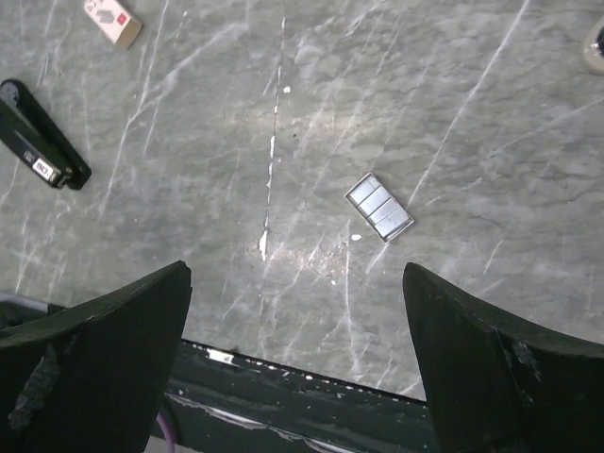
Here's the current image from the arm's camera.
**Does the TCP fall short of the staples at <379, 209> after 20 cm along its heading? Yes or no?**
no

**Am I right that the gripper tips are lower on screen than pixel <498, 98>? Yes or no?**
Yes.

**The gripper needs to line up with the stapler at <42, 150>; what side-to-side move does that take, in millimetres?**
About 266 mm left, I think.

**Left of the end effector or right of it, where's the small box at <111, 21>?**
Confirmed: left.

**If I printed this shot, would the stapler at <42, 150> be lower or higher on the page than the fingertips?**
In the shot, the stapler at <42, 150> appears higher than the fingertips.

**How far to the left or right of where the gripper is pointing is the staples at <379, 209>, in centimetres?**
I'd say 6.3 cm right.

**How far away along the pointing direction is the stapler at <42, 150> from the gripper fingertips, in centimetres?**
21.2 cm from the fingertips.

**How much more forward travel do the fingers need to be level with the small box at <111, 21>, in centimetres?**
Estimated 29.3 cm.

